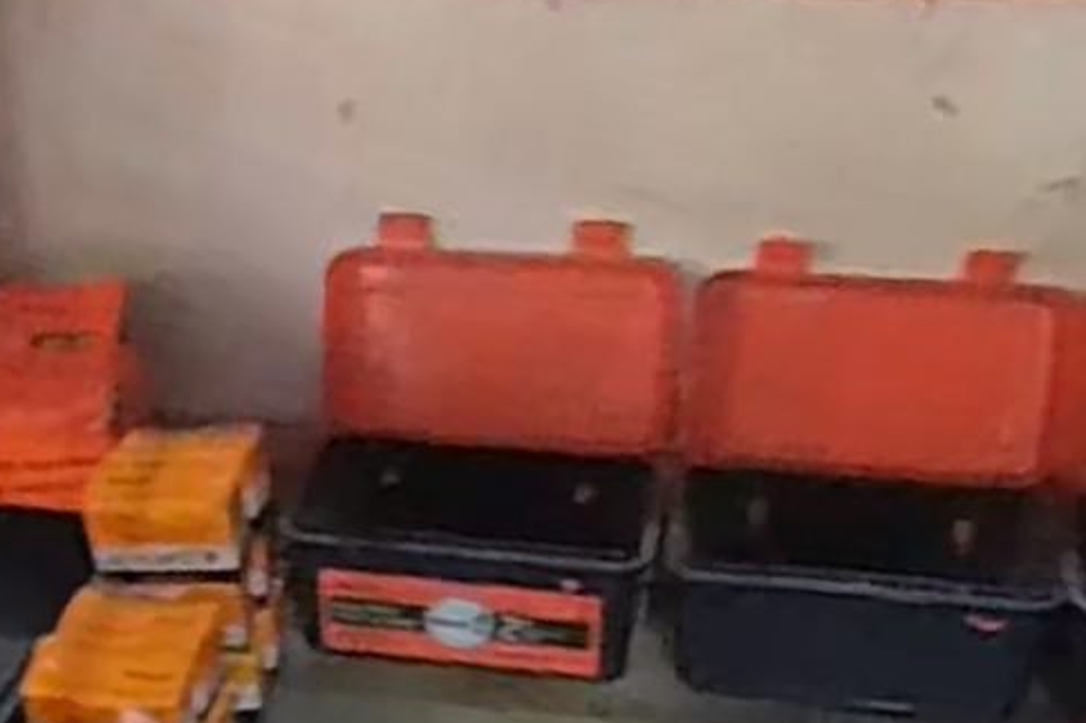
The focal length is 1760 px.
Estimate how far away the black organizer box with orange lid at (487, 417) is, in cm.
69.9
